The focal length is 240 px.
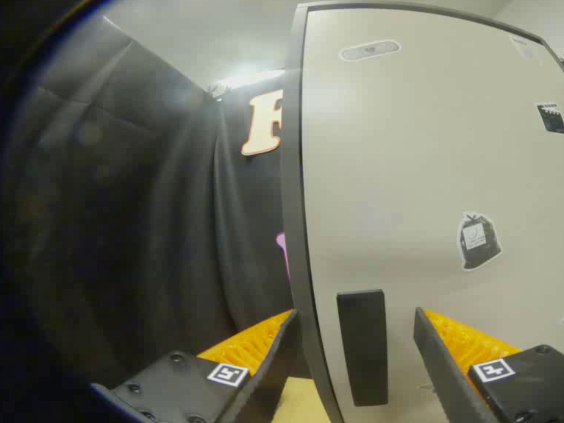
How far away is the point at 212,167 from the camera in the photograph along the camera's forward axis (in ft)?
3.19

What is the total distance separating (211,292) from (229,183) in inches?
18.84

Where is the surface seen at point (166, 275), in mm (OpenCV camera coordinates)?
(-413, 233, 733)

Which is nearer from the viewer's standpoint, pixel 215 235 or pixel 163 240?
pixel 163 240

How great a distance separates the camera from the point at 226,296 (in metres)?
0.91

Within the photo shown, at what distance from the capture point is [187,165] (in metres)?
0.87

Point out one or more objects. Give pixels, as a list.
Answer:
- dark handle [364,346]
- shoe cabinet door [445,184]

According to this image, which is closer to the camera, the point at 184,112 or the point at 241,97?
the point at 184,112

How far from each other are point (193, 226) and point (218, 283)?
0.865 ft

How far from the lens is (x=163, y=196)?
771mm

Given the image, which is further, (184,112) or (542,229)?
(184,112)

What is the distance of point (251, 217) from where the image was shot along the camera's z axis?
897 millimetres

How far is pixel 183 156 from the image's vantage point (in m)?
0.85

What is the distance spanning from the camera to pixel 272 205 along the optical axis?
86.7 cm

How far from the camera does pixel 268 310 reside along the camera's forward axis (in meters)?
0.85

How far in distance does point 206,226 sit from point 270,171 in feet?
1.12

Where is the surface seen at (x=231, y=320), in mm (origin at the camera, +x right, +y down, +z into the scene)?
(-242, 498, 898)

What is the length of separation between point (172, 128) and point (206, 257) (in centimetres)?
55.9
